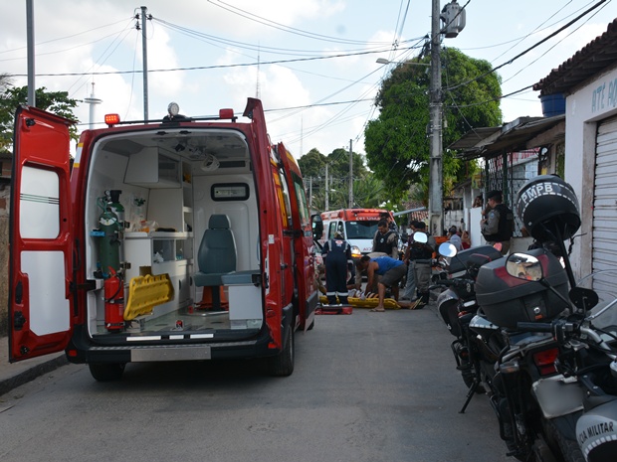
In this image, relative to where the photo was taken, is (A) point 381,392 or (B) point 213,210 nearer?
(A) point 381,392

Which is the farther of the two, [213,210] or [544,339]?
[213,210]

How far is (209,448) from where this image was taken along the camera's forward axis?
4613 millimetres

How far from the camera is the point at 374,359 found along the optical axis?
7.70m

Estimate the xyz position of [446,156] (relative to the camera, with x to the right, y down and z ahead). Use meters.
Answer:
(5.67, -3.07, 25.92)

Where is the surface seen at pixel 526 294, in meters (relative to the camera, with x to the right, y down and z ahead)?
(1.17, 0.34, 3.36)

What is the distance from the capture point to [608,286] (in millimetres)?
4363

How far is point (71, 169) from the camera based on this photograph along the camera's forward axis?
6918mm

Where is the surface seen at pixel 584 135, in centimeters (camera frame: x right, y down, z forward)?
(391, -135, 893)

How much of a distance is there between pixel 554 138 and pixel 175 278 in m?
7.29

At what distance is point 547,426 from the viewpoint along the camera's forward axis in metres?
3.34

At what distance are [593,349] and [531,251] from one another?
78cm

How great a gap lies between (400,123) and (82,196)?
21176 millimetres

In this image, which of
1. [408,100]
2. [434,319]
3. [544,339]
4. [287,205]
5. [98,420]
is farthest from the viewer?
[408,100]

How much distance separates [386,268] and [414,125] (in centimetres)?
1481

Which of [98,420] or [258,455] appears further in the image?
[98,420]

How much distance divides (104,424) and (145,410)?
461mm

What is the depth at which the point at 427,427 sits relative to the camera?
16.5 ft

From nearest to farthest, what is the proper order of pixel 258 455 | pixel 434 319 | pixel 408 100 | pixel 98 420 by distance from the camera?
pixel 258 455 < pixel 98 420 < pixel 434 319 < pixel 408 100

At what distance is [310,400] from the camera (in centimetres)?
584

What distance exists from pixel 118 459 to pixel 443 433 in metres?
2.41

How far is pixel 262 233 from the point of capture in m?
6.02

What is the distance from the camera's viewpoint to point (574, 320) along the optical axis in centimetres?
299
